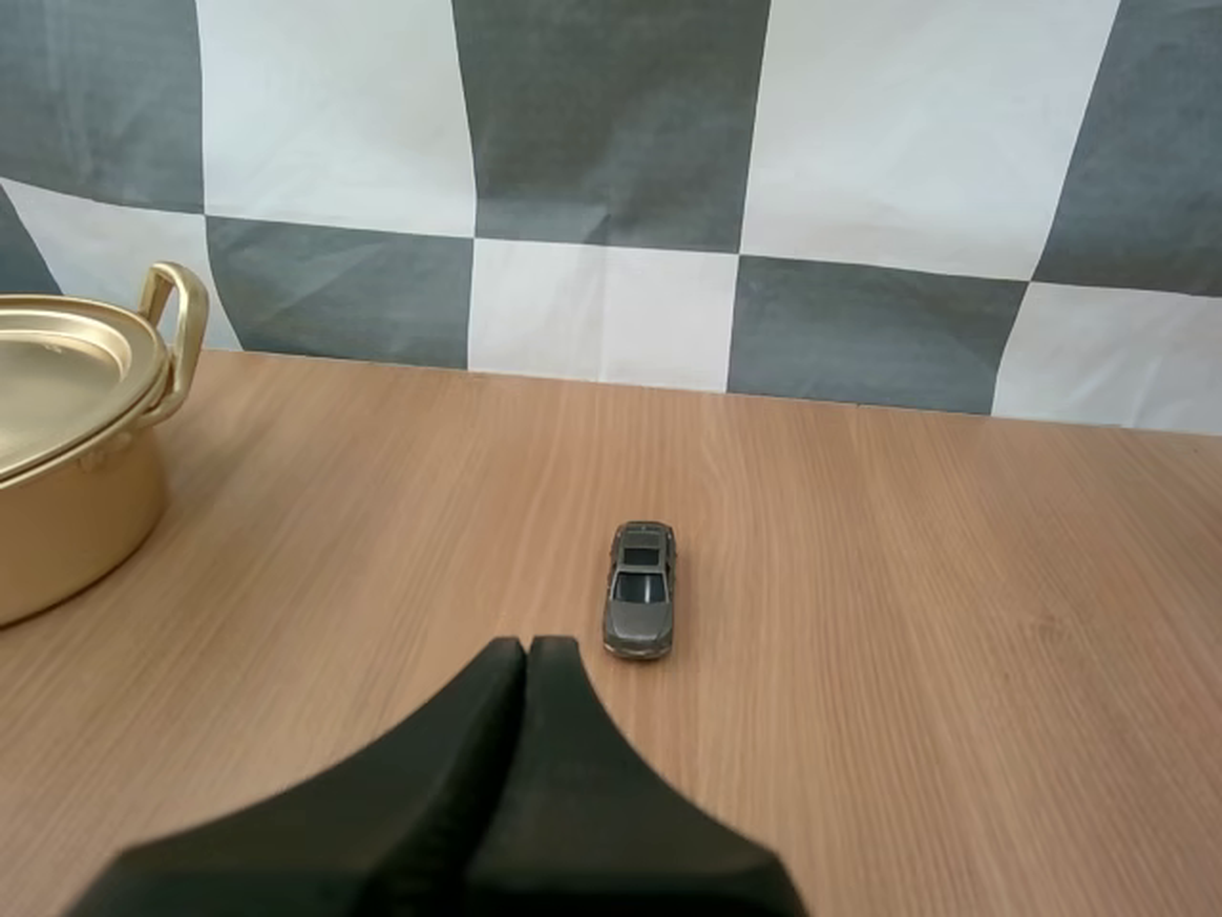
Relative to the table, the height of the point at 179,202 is 8 cm.
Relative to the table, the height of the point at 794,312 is 5 cm.
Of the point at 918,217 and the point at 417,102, the point at 417,102 is higher.
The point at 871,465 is 0 cm above the table.
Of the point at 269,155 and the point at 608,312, the point at 608,312 is lower.
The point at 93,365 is 6 cm above the table.
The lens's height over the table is 22 cm.
